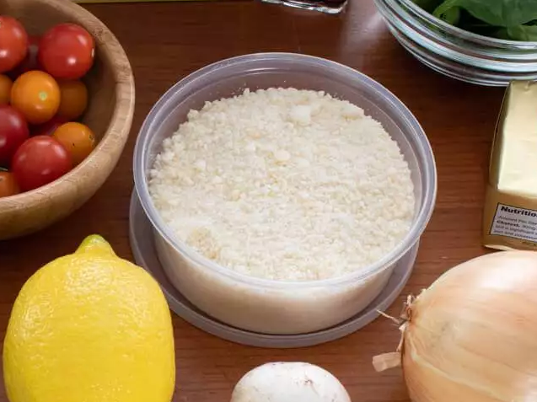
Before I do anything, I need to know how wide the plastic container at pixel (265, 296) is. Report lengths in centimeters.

Around 11.2 cm, I'd say.

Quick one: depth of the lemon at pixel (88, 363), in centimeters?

Maybe 60.9 cm.

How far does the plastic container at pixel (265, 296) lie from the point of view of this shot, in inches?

I'd say 25.9 in.

